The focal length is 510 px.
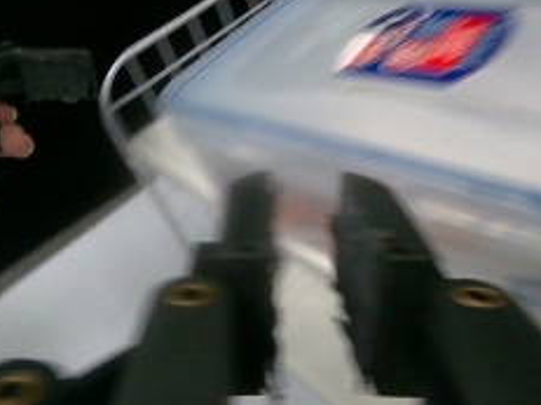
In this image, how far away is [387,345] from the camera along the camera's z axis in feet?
0.269

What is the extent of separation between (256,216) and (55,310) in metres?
0.500

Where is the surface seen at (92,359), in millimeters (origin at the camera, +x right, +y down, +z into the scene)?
(-164, 144, 465)

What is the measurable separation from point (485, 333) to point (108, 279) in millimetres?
514

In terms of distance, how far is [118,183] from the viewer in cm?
67.6

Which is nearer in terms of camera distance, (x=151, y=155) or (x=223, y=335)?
(x=223, y=335)

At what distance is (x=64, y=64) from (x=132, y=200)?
0.405 meters

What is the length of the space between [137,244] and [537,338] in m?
0.531

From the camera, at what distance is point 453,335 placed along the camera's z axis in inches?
2.59

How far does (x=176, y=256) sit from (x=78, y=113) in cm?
22.3

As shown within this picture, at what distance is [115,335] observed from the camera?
1.568 ft

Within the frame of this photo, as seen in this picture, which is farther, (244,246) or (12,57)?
(12,57)

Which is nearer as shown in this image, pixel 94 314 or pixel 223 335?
pixel 223 335

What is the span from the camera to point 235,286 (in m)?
0.079

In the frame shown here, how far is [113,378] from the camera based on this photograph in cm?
6.7

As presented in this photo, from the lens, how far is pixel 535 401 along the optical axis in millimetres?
55

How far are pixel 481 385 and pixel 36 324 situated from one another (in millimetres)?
542

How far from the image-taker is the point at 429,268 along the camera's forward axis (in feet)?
0.256

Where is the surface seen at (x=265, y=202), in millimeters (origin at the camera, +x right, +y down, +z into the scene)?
(-1, 0, 98)

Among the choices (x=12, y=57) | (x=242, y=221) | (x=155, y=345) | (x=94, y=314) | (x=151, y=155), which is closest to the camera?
(x=155, y=345)

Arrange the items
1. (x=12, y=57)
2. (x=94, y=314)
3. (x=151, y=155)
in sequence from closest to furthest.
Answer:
(x=12, y=57), (x=151, y=155), (x=94, y=314)

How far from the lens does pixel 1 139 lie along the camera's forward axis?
25.4cm

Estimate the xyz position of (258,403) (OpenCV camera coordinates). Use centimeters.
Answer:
(-0.9, 15.4, 39.1)
